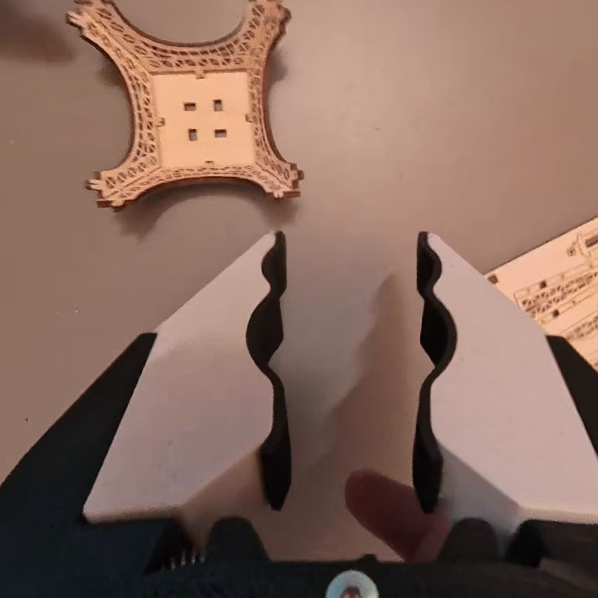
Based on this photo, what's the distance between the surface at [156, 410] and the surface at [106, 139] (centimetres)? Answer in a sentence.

The Euclidean distance from the surface at [156, 410] to the surface at [106, 139] measures 14.8 centimetres.

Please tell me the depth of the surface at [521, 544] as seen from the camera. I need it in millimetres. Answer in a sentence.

The estimated depth of the surface at [521, 544] from the camera is 63 millimetres.

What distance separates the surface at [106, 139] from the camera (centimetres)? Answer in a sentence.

The camera sees the surface at [106, 139] at a depth of 19.2 centimetres.

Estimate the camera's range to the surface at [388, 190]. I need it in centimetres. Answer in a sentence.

The range from the camera to the surface at [388, 190] is 19.1 centimetres.

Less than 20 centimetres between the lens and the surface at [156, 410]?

yes

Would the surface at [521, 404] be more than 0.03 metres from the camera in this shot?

yes

